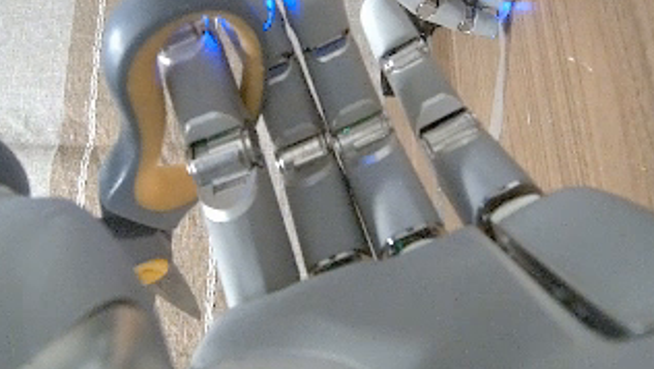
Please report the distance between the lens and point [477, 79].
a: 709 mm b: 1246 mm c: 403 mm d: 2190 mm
c
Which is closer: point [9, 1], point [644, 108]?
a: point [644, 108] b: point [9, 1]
a
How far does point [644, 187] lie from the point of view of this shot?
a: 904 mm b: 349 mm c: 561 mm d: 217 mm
d
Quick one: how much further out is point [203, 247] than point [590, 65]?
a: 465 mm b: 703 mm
a
